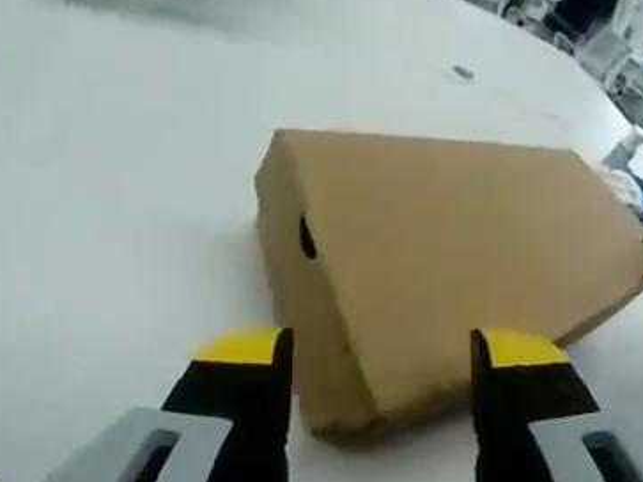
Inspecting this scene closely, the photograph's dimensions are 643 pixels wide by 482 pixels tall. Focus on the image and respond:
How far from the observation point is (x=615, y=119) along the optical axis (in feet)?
2.41

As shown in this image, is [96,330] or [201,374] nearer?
[201,374]

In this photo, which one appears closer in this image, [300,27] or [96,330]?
[96,330]

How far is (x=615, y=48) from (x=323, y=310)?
3.52 m

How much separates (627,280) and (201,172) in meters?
0.33

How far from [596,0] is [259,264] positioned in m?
3.65

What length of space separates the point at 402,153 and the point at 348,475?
196 millimetres

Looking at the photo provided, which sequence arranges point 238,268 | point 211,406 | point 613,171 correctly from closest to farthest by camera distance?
point 211,406, point 238,268, point 613,171

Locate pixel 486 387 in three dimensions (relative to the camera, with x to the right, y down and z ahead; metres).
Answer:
(0.040, 0.040, 0.086)

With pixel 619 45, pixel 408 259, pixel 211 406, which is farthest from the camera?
pixel 619 45

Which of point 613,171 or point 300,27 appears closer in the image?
point 613,171

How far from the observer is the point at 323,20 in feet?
1.65

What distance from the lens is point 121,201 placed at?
246 mm

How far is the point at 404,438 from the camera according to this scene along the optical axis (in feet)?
0.69

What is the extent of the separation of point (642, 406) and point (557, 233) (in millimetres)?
257

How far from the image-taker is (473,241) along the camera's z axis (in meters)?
0.19

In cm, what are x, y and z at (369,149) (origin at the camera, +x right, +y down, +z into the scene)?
(2.7, -5.1, 20.6)

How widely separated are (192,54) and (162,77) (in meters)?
0.06

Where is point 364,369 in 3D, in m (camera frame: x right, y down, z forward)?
(0.015, 0.049, 0.137)

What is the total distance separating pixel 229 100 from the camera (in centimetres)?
33.8

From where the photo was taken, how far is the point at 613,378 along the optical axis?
0.27 meters

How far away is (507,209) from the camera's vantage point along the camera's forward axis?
0.682ft

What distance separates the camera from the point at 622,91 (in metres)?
3.30
